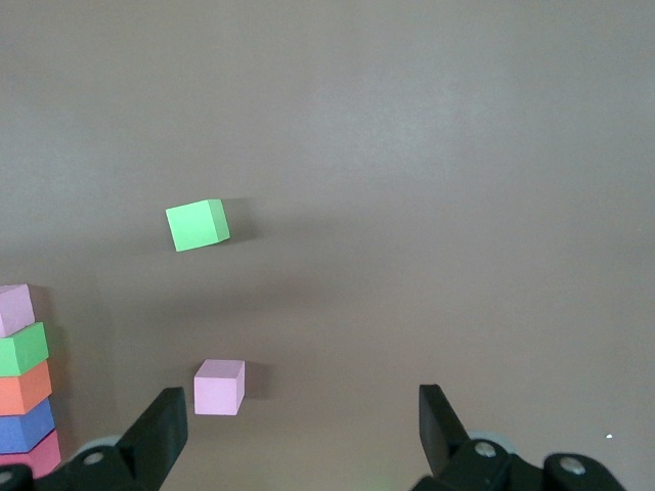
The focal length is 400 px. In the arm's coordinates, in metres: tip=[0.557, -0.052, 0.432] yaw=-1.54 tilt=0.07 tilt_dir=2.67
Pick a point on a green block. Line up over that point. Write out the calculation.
Green block: at (199, 224)
Going straight down, the gripper lands at: (329, 236)
Offset right in the picture ≈ -0.171 m
Offset up in the picture ≈ 0.028 m
Picture right, in the arm's axes = (cos(yaw), sin(yaw)) = (cos(-1.54), sin(-1.54)) = (0.031, -1.000)
Picture up, in the arm's axes = (-sin(yaw), cos(yaw)) = (1.000, 0.031)
Move = offset right · picture right + offset up · picture up = -0.171 · (0.031, -1.000) + 0.028 · (1.000, 0.031) = (0.023, 0.172) m
New position = tip + move = (0.557, -0.052) + (0.023, 0.172) = (0.580, 0.120) m
Length of the move = √(0.023² + 0.172²) = 0.174 m
Lined up already (within 0.02 m)? 0.174 ≥ 0.02, so no
